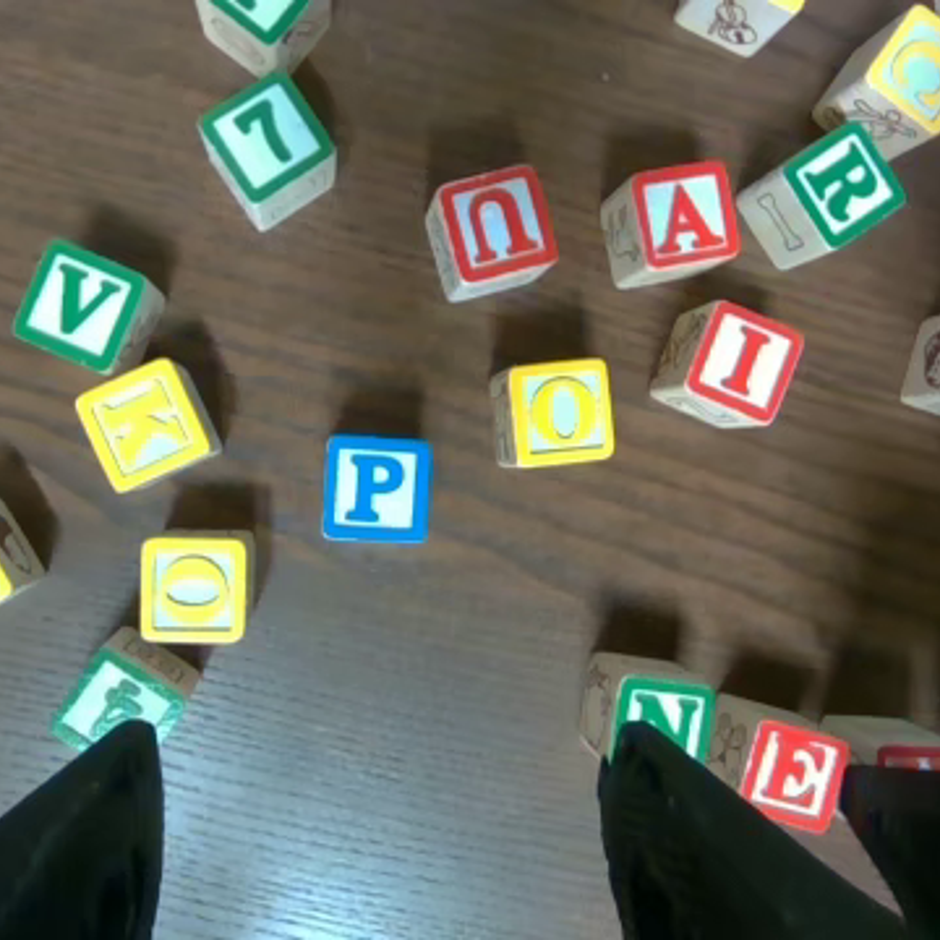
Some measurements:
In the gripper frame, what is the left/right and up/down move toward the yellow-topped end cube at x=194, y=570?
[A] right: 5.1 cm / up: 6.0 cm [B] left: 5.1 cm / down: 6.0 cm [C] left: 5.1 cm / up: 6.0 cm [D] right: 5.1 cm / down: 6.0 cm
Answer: B
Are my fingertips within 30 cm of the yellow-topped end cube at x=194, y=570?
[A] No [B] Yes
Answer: B
